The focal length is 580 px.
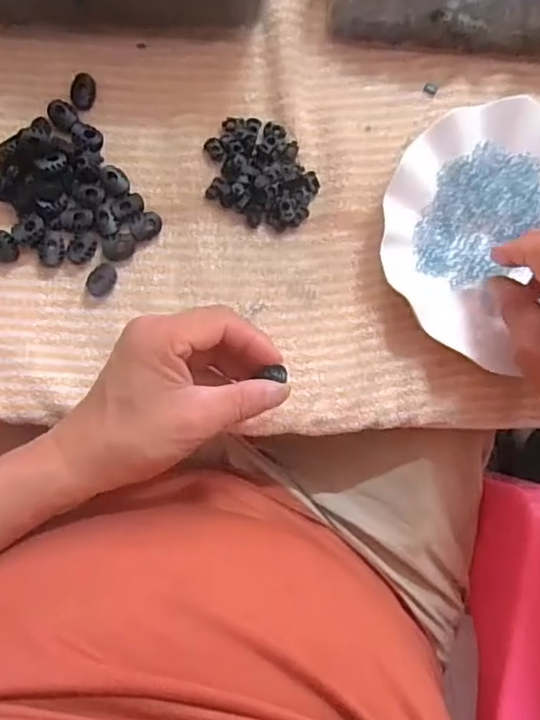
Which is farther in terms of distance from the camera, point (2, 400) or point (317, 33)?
point (317, 33)

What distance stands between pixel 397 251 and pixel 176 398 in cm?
18.2

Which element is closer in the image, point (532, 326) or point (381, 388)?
point (532, 326)

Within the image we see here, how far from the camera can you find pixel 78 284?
37.5cm

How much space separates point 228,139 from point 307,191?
0.212ft

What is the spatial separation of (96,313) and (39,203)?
0.080 m

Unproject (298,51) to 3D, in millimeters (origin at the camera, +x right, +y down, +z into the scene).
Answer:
(17, -219, 410)

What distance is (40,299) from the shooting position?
36.9 centimetres

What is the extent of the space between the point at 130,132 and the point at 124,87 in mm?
34

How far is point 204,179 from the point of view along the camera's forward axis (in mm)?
396

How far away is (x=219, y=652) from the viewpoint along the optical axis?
0.887 ft

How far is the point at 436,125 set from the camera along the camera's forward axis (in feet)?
1.324

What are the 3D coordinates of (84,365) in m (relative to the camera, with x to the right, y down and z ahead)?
(-0.123, 0.003, 0.368)

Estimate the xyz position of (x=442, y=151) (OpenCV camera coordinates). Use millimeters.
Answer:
(114, -143, 409)

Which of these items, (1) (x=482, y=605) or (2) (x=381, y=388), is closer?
(2) (x=381, y=388)

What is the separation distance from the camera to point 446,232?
40.9cm

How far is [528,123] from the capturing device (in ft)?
1.363

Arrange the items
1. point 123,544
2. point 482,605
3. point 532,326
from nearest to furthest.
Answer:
point 123,544 < point 532,326 < point 482,605

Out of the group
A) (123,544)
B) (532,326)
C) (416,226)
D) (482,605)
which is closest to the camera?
(123,544)

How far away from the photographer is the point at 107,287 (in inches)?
14.52

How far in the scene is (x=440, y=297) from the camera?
40.1cm

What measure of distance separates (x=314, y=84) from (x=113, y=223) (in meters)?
0.173

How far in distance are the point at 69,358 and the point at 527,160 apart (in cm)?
33.9
